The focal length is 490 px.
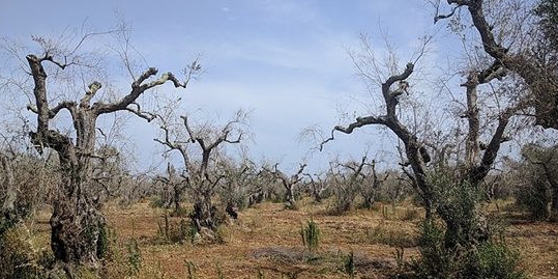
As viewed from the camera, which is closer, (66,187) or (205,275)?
(66,187)

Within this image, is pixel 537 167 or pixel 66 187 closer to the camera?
pixel 66 187

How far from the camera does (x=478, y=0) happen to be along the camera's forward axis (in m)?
10.7

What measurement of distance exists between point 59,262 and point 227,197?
1703cm

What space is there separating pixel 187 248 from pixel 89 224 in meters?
6.43

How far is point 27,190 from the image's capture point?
10.6 m

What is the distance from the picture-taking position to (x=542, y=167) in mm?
19445

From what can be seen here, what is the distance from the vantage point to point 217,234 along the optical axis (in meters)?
16.0

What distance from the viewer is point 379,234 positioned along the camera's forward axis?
52.5 ft

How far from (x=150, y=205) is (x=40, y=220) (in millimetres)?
14832

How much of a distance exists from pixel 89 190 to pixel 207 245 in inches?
286

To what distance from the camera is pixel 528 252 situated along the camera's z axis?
38.8ft

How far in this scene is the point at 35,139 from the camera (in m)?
8.36

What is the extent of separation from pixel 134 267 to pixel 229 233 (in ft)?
29.1

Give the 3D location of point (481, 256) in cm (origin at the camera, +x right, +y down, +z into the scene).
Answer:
(327, 189, 802)

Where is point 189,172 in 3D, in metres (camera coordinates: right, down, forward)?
(-3.04, 1.13, 16.83)

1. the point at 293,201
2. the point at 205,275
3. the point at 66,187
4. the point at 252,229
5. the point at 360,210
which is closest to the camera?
the point at 66,187

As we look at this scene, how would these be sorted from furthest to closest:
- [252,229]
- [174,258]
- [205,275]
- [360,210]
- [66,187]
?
[360,210] > [252,229] > [174,258] > [205,275] > [66,187]

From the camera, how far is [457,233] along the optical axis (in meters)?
8.56

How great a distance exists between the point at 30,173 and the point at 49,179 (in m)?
1.61

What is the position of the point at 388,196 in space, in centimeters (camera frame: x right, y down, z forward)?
(863, 448, 3898)

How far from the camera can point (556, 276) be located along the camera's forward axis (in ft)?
31.1

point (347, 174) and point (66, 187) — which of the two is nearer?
point (66, 187)
